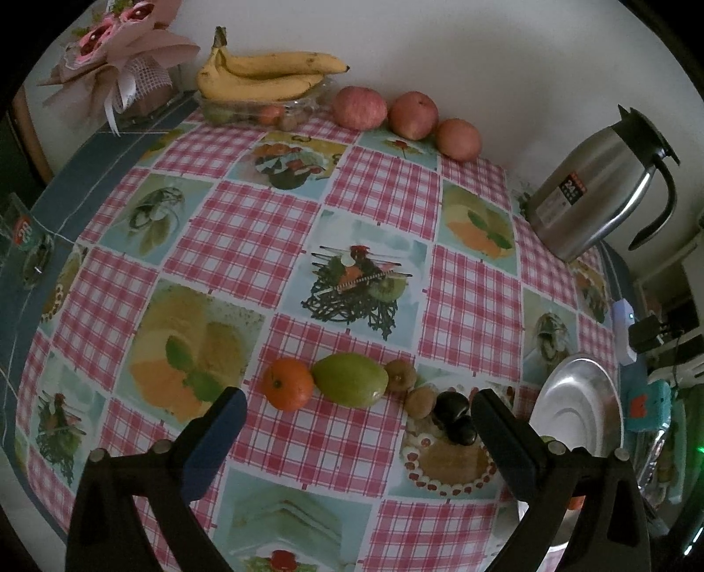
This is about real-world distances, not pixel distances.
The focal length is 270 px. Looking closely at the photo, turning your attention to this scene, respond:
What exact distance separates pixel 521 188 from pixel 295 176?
1.212ft

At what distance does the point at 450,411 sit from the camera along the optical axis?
188 mm

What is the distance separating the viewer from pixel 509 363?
0.779 feet

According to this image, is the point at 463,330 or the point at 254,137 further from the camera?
the point at 254,137

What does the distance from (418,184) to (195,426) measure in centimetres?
32.2

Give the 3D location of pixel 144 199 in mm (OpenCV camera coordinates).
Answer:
(-247, -127, 222)

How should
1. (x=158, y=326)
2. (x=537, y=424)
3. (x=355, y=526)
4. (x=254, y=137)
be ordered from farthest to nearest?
(x=254, y=137), (x=537, y=424), (x=158, y=326), (x=355, y=526)

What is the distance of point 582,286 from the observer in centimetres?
31.3

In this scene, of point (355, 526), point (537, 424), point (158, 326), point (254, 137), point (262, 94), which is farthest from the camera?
point (254, 137)

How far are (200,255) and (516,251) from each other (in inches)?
13.99

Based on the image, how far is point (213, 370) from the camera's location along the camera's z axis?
0.604 feet

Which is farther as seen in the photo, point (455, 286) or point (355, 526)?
point (455, 286)

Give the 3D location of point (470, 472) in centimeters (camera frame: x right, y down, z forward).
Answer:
(9.9, 14.2, 19.1)

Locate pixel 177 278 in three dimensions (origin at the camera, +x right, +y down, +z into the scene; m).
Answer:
(-0.160, -0.028, 0.202)

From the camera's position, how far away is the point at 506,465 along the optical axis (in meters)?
0.070

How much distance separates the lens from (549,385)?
0.201 metres

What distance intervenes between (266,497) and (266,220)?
240mm

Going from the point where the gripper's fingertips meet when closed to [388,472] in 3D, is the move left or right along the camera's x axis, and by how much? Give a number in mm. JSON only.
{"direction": "right", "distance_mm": 25}

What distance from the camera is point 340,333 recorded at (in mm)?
216

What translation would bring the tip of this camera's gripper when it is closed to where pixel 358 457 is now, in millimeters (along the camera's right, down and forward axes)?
(1, 76, 51)

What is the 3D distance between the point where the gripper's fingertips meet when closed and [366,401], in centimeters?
5.3

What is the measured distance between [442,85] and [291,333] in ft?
1.337

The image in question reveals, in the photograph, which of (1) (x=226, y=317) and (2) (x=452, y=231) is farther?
(2) (x=452, y=231)

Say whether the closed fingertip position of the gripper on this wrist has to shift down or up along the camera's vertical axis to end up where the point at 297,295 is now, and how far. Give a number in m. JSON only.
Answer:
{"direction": "up", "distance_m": 0.047}

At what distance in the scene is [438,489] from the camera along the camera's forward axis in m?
0.181

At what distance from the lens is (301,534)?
0.148 metres

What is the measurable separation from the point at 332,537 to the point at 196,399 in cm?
14.9
